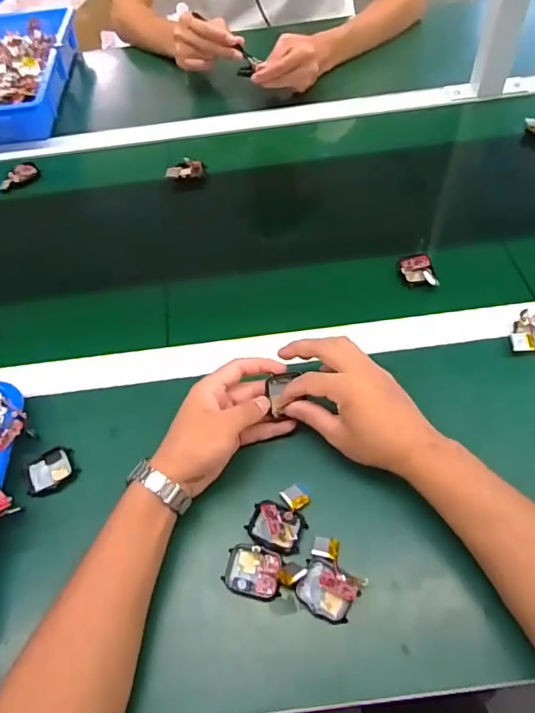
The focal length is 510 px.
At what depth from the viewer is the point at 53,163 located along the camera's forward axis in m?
0.75

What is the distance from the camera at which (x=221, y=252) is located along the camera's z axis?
1328 mm

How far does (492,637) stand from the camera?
37.9 centimetres

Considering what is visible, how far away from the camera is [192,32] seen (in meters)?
0.76

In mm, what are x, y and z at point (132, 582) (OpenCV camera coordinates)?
(-101, 169, 380)

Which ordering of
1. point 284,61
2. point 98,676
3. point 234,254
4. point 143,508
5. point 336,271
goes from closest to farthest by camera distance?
point 98,676 → point 143,508 → point 336,271 → point 284,61 → point 234,254

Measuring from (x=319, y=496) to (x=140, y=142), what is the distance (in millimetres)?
628

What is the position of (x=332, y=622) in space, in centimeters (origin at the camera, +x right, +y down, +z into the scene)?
(5.0, 20.7, 39.5)

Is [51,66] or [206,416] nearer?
[206,416]

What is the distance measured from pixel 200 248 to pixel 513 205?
0.75 metres

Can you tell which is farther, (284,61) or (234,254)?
(234,254)

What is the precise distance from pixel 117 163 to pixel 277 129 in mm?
267

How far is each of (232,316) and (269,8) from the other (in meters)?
0.70

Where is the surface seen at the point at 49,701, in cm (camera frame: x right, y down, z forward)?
(-14.0, 22.1, 32.6)

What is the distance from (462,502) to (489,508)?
0.061 feet

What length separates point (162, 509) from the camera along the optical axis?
1.338ft

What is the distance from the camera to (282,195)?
1.28 m

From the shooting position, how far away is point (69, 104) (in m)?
0.86

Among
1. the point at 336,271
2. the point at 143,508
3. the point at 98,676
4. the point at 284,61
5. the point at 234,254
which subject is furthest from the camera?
the point at 234,254

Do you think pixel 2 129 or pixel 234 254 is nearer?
pixel 2 129

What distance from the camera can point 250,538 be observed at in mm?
431

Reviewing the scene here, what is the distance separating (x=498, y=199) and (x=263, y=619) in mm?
745

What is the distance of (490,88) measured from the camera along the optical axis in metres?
0.74
